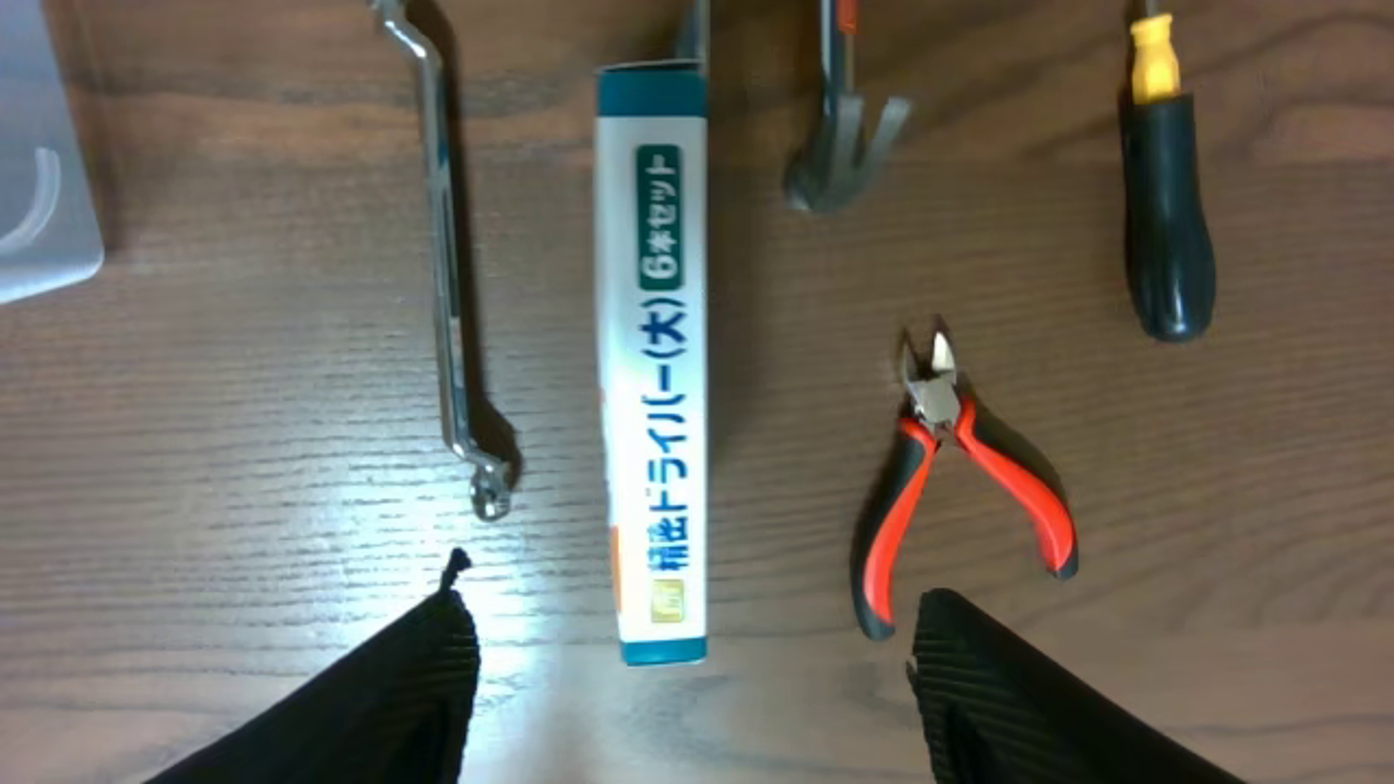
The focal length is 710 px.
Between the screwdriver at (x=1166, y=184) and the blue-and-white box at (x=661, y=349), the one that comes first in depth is the blue-and-white box.
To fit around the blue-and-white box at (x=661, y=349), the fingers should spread 2.2 centimetres.
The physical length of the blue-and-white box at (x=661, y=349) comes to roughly 13.1 centimetres.
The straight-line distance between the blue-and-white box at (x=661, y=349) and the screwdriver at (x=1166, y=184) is 17.4 centimetres.
